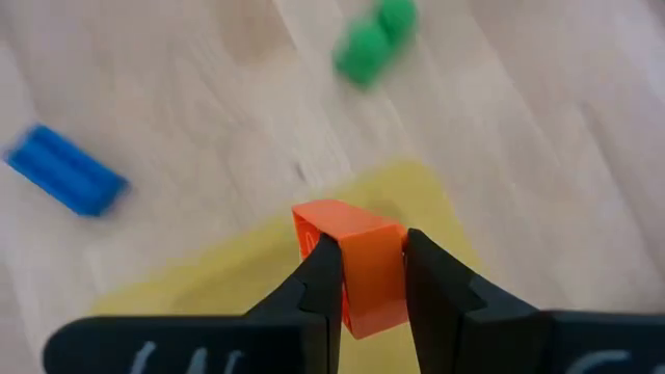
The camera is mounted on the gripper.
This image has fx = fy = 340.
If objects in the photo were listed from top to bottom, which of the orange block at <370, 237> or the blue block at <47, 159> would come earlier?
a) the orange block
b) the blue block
b
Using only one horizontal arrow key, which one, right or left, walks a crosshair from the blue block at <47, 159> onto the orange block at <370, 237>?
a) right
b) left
a
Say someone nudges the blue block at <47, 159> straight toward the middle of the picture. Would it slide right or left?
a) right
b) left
a
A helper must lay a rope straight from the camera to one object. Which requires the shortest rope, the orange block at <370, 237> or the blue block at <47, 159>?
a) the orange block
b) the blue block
a
